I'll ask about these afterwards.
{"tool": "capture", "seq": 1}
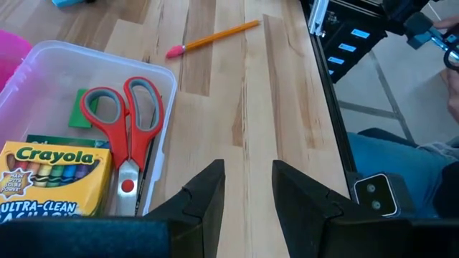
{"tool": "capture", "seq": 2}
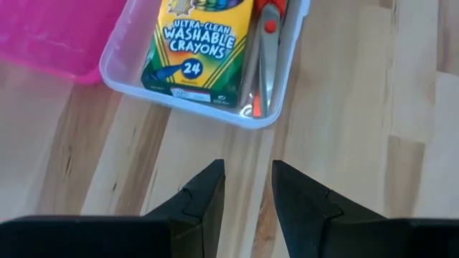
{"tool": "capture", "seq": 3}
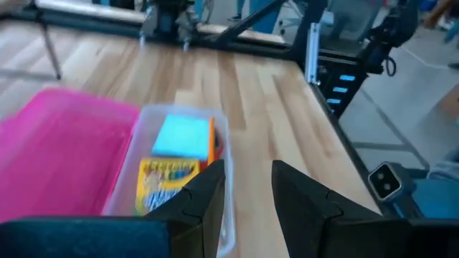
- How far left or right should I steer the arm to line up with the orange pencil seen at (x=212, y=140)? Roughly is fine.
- Around 4 cm to the left.
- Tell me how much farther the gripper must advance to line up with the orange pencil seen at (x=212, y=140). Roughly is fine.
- 21 cm from the fingertips.
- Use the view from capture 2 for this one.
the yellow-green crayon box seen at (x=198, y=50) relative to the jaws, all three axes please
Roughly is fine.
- Move the gripper 3 cm to the left, 5 cm up and 8 cm forward.
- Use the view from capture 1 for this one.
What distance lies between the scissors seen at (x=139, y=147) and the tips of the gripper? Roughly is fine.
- About 14 cm.
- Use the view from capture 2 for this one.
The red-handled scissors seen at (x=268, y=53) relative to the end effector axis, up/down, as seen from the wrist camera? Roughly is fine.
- Roughly 5 cm up.
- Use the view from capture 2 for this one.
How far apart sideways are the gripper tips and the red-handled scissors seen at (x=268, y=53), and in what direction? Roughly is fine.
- Just about 2 cm to the right.
